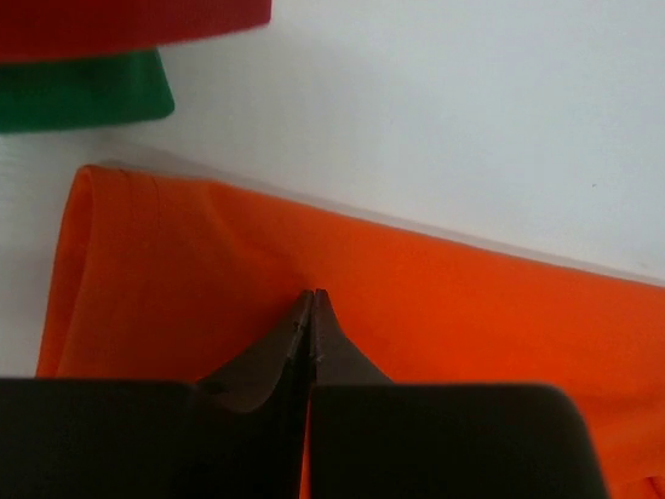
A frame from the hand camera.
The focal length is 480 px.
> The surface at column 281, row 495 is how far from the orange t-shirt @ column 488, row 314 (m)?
0.159 m.
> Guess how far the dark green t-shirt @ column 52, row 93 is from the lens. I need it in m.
0.090 m.
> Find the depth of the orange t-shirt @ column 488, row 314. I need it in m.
0.206 m.
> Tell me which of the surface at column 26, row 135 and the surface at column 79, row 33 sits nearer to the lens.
The surface at column 79, row 33.
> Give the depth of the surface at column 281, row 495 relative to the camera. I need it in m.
0.066 m.
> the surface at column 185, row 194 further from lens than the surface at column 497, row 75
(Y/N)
N.
